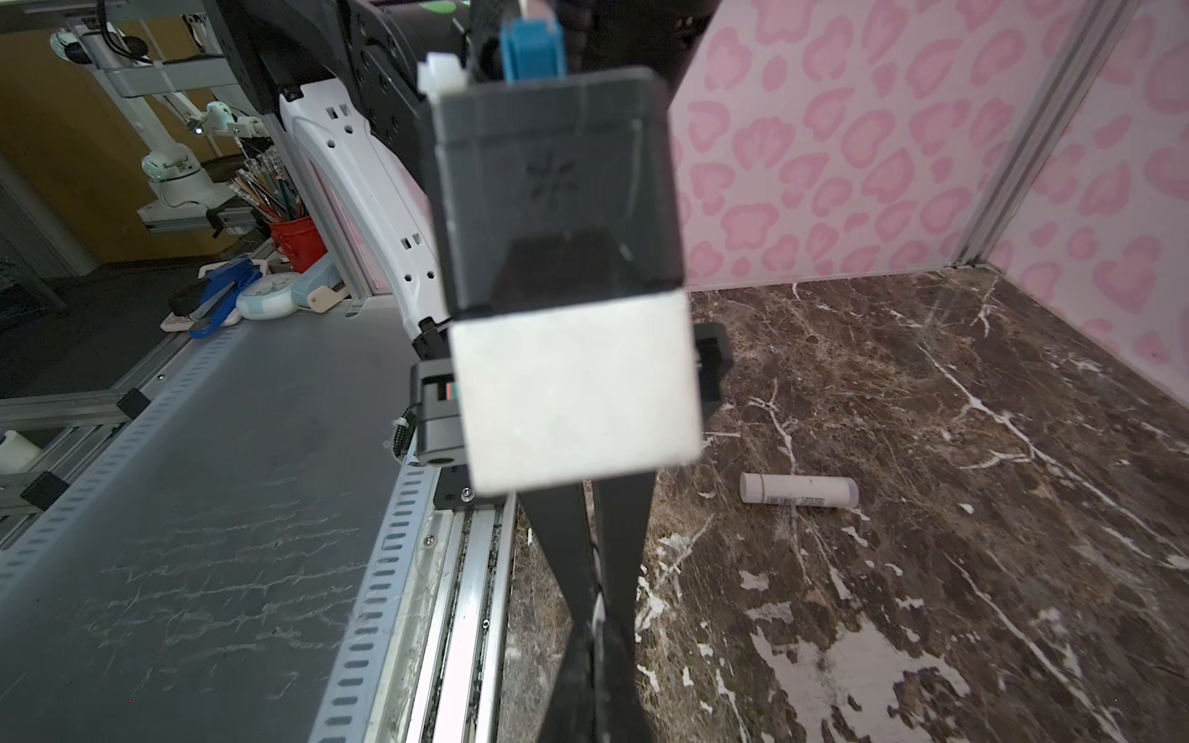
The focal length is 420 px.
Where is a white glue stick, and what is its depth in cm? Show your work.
Pixel: (762, 488)
Edges: (740, 488), (858, 493)
Apparent size = √((858 - 740)² + (493 - 488)²) = 118 px
Real size ≈ 10.2 cm
Depth = focal length × real size / apparent size = 420 × 10.2 / 118 = 36.3 cm
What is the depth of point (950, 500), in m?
0.38
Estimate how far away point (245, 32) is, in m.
0.29
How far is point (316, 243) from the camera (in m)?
0.69
